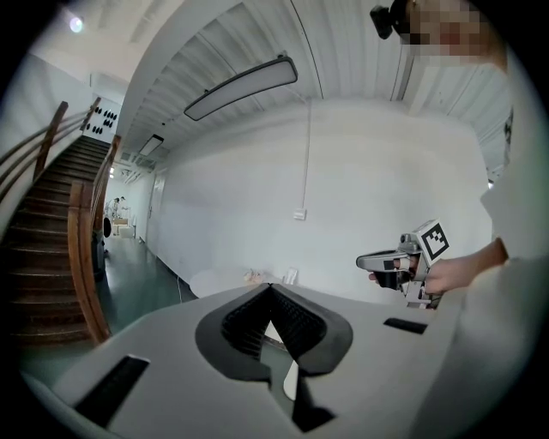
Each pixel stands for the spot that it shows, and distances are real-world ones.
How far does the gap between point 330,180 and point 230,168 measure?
115.4cm

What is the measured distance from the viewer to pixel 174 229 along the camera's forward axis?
6.520 feet

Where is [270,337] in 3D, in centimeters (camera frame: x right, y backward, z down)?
(-2.2, -100.2, 114.5)

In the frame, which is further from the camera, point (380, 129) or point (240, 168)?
point (240, 168)

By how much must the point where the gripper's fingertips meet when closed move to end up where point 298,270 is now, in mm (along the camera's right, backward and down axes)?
(203, -930, 377)

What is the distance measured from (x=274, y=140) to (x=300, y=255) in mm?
1182

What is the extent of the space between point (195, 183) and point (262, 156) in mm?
1217

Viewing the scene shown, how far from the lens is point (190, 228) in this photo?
5.750ft

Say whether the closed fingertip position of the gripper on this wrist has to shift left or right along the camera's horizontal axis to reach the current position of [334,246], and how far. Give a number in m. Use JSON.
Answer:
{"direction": "right", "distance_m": 0.471}

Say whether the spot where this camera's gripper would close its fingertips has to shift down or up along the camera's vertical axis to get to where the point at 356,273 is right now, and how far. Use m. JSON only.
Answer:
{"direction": "down", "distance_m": 0.360}

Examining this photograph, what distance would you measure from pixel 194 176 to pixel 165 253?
66.43 inches

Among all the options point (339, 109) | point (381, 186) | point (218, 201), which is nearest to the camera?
point (381, 186)

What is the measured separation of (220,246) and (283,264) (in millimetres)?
779

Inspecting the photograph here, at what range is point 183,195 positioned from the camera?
194.5cm

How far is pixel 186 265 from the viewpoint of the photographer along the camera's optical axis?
174.0cm

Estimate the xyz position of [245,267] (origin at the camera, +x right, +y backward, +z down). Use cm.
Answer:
(-27.6, -126.3, 48.5)

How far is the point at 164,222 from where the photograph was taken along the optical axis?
2.23 meters

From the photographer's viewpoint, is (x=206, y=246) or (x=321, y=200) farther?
(x=206, y=246)

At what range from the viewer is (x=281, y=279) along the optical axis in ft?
3.51

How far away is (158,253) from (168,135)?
2551mm

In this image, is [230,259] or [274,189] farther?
[230,259]

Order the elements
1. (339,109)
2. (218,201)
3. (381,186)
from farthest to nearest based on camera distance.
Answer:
(218,201)
(339,109)
(381,186)

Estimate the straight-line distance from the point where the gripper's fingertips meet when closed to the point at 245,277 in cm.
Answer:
98.2

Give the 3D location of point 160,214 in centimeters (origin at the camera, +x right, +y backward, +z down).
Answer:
(-249.5, -236.7, -10.6)

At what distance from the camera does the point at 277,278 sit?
1.09 m

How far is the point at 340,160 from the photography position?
968mm

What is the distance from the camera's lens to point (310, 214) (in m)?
1.04
